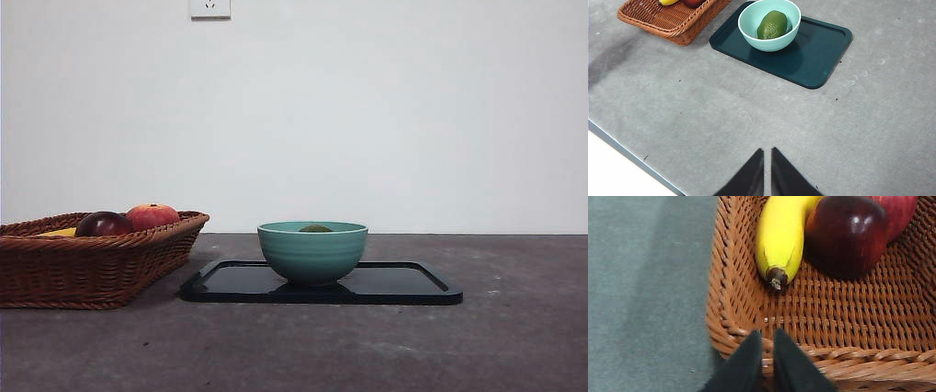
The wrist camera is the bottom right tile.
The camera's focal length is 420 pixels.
| distance between the dark red-purple fruit seen at (846, 231) and the banana seen at (783, 222) | 0.048 m. |
| the dark red-purple fruit seen at (846, 231)_width | 0.059 m. |
